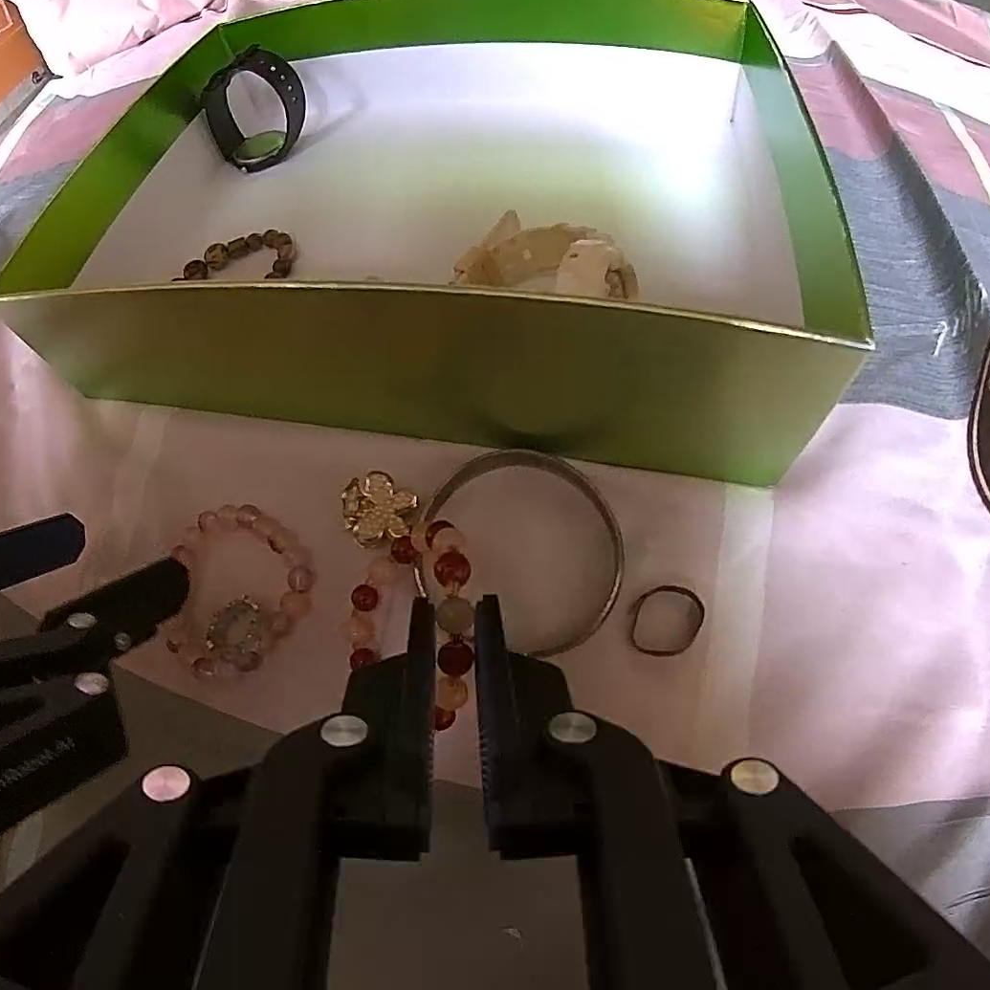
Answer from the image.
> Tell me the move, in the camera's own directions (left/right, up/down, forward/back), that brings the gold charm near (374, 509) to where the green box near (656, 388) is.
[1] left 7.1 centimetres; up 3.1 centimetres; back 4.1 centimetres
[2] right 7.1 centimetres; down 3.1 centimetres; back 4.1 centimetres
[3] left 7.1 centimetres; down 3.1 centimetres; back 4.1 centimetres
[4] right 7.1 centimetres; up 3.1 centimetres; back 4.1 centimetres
4
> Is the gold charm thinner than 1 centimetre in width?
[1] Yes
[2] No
2
